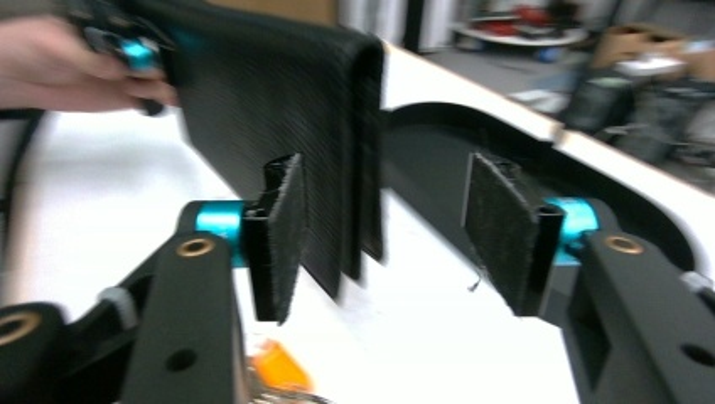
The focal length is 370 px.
Q: Which one is closer up, point [469, 313] or point [179, 275]?
A: Point [179, 275].
Q: Taking point [37, 241] as the closer one, how much farther is point [349, 19]? Round it.
A: Around 158 cm.
Q: Estimate the camera's range to point [329, 347]. Round it.
A: Around 22 cm.
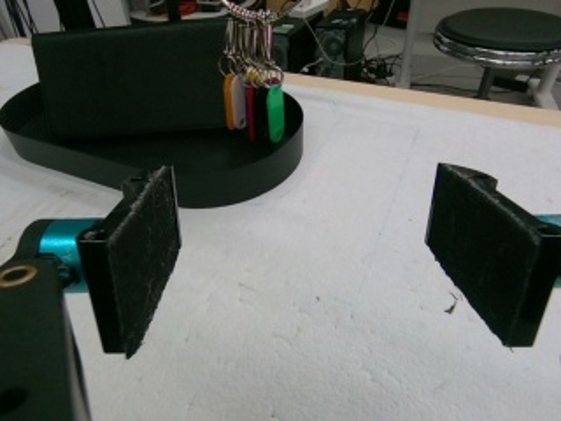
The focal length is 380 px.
Q: Which one is closer up, point [302, 20] or point [397, 20]?
A: Point [302, 20].
Q: Estimate the camera's range to point [433, 353]. Round it.
A: Around 18 cm.
